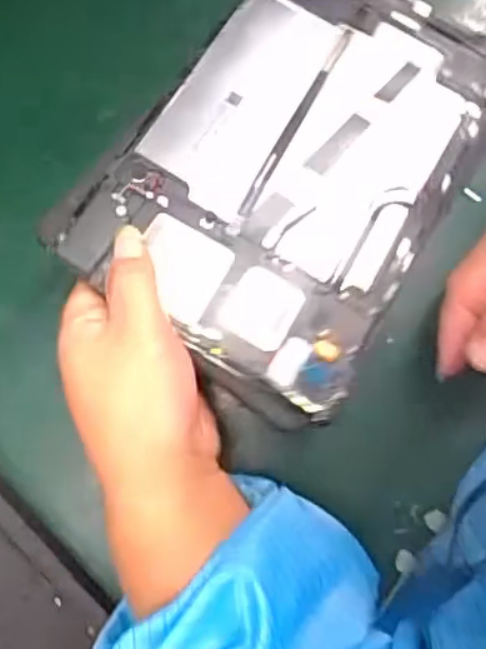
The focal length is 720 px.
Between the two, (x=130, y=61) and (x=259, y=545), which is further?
(x=130, y=61)

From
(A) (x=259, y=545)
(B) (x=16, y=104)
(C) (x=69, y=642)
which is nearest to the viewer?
(A) (x=259, y=545)

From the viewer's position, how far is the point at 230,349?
13.05 inches

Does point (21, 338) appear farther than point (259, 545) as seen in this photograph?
Yes

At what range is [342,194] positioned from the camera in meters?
0.359

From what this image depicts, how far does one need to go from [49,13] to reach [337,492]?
325 millimetres

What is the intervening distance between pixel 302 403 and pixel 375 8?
9.00 inches

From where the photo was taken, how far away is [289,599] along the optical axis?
28.1 cm

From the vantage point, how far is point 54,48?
0.415 m

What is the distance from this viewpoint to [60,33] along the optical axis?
41.8 centimetres

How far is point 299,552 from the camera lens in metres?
0.300

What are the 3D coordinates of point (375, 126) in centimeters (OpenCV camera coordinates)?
(7.0, -10.4, 37.0)

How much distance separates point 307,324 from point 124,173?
114 mm

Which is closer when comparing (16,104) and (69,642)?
(69,642)

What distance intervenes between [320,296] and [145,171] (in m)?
0.103

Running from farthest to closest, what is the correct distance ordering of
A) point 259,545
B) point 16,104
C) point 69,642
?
point 16,104 → point 69,642 → point 259,545

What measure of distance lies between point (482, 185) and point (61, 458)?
0.277m

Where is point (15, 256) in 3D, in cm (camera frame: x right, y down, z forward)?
(-13.2, -3.9, 41.3)

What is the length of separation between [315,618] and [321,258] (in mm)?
155

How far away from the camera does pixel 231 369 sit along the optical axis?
0.329 m

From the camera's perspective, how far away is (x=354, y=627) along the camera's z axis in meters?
0.293

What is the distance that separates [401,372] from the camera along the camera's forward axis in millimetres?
396

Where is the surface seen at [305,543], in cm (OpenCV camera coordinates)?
(2.5, 8.7, 30.6)
